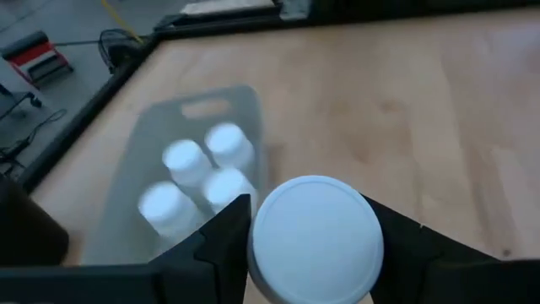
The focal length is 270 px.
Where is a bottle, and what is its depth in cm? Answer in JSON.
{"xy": [167, 208], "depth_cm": 22.1}
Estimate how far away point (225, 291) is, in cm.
6.8
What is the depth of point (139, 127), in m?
0.283
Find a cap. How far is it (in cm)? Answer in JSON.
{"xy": [317, 248], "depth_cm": 7.1}
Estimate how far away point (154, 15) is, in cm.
278.0
